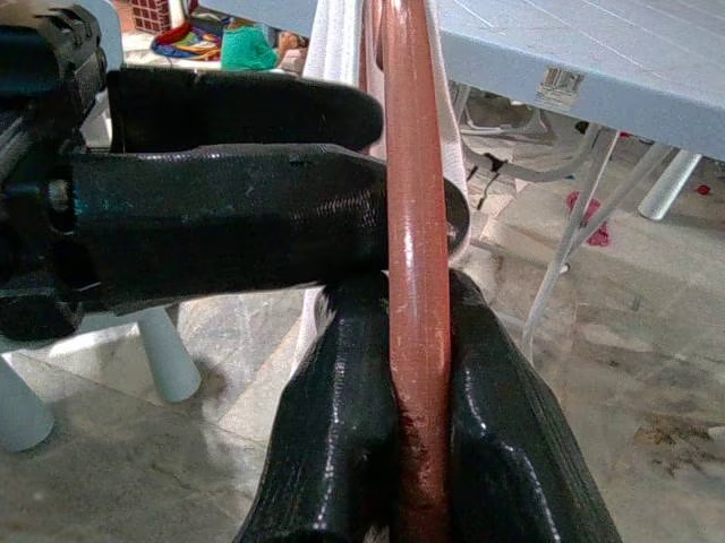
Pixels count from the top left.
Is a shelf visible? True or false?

False

